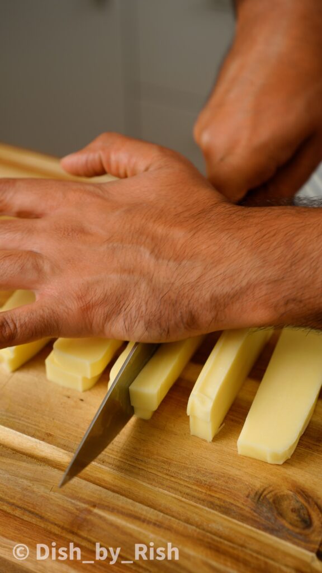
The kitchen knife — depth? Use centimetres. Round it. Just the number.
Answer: 52
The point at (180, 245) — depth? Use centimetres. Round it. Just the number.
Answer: 54
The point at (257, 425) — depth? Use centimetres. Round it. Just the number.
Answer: 51
